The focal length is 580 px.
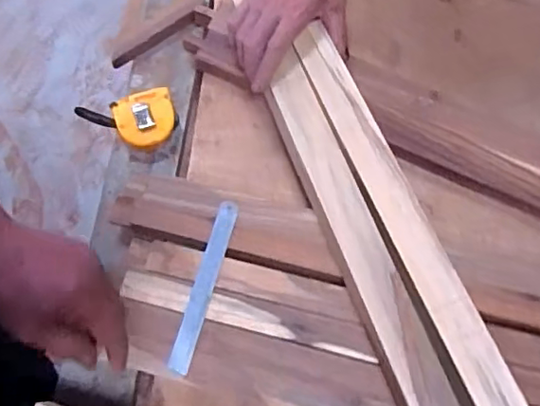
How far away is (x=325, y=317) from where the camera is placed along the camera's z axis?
577mm

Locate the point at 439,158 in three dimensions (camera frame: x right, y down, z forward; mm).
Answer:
(180, -48, 642)

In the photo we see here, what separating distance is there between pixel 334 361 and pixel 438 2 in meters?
0.450

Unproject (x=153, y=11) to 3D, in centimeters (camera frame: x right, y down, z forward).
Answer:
(-14.7, -24.0, 70.3)

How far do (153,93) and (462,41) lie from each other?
37.6cm

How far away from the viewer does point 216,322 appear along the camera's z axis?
569mm

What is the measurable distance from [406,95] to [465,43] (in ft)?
0.415

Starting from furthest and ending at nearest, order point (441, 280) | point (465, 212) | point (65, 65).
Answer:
point (65, 65) → point (465, 212) → point (441, 280)

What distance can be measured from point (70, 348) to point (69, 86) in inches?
44.21

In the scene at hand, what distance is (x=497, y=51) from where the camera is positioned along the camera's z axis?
70.2cm

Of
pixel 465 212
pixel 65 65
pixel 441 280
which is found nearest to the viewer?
pixel 441 280

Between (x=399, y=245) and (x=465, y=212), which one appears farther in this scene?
(x=465, y=212)

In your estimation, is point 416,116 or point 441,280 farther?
point 416,116

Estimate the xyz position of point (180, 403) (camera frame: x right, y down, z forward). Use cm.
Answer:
(-8.9, 19.6, 58.6)

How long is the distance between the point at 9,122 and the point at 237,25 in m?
0.990

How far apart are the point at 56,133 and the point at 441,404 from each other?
112.9 centimetres

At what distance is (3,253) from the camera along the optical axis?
392 millimetres

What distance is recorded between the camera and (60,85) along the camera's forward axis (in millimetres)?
1411

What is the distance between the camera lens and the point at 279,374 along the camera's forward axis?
1.832ft

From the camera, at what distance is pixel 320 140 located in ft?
1.929

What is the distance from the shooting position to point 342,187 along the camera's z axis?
57.3cm

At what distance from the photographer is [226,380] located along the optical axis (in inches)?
21.84

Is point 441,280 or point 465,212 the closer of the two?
point 441,280
